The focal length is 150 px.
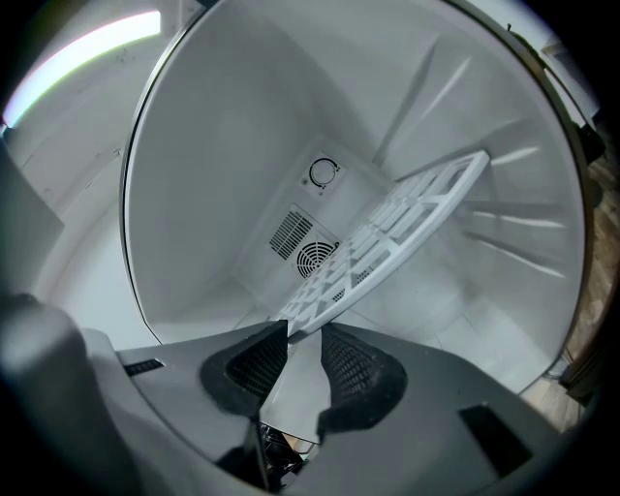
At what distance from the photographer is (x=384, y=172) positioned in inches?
6.77

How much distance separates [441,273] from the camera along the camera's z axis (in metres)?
0.20

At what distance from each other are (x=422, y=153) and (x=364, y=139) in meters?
0.07

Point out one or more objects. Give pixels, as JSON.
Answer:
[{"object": "shelf", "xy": [387, 233]}]

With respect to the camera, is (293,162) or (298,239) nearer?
(293,162)

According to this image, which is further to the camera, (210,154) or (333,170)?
(333,170)

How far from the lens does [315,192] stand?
0.23m

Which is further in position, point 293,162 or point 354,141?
point 293,162

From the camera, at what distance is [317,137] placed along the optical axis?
19.5 centimetres

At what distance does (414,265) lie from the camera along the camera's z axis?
21.5 cm

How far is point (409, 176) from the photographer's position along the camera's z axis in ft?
0.42

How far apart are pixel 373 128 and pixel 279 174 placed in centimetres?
15.4

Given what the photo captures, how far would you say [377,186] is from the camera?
19.6cm

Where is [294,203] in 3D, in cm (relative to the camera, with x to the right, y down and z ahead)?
(-2.4, -7.7, 24.4)

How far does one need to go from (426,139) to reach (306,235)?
0.692ft

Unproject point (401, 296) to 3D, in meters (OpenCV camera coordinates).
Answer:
(0.174, 0.089, 0.237)

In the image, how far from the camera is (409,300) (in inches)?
9.24

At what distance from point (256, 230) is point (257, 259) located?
0.06 metres
